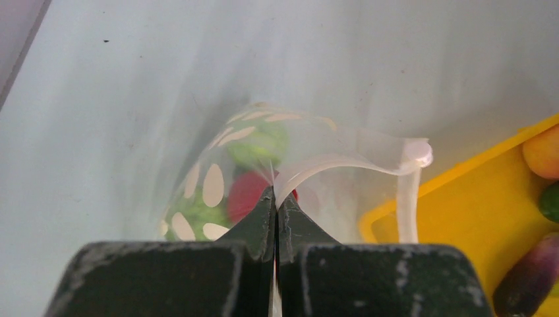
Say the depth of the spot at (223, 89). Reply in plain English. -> Relative to the camera, the spot at (223, 89) sits at a depth of 40.3 cm.
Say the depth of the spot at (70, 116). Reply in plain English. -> Relative to the camera, the spot at (70, 116) sits at a depth of 37.3 cm.
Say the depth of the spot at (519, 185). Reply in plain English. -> Relative to the camera, the spot at (519, 185) sits at a depth of 42.3 cm.
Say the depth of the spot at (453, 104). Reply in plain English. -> Relative to the camera, the spot at (453, 104) sits at a depth of 44.1 cm.
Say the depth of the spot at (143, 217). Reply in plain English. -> Relative to the camera, the spot at (143, 217) sits at a depth of 36.2 cm.
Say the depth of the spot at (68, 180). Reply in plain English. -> Relative to the camera, the spot at (68, 180) sits at a depth of 35.9 cm.
